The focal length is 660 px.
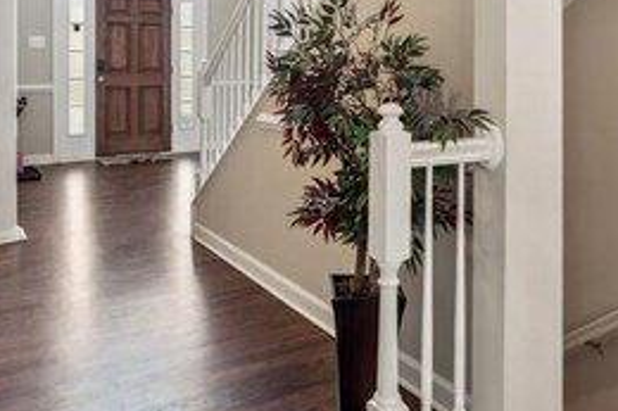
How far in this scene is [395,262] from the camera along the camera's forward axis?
1.66m

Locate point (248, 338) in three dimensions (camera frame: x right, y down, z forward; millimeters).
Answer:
(-244, 516, 2841)

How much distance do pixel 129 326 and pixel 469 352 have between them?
1443 millimetres

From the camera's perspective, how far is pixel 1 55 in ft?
12.9

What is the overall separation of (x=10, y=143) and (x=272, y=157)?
179cm

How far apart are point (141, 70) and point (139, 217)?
3063 millimetres

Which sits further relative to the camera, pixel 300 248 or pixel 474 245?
pixel 300 248

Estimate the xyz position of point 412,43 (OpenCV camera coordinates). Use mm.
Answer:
(322, -507, 1990)

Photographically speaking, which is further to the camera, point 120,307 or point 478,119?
point 120,307

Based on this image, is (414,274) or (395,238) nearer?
(395,238)

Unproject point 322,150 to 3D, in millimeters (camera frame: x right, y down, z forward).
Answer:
(42, -180, 2049)

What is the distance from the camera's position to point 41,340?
2.79 m

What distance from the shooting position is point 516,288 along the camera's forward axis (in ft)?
6.05

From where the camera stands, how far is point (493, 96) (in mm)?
1784

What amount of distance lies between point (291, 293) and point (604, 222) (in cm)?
143

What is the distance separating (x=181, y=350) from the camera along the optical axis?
2733mm

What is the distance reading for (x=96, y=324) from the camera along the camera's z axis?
116 inches

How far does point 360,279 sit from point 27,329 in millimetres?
1542

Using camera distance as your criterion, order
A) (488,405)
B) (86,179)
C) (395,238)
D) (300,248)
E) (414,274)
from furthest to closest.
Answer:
(86,179)
(300,248)
(414,274)
(488,405)
(395,238)

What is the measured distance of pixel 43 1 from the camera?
6621mm

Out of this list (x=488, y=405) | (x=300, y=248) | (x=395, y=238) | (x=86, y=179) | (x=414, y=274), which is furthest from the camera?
(x=86, y=179)

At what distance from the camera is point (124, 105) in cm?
725

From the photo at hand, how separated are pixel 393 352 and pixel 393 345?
2 centimetres
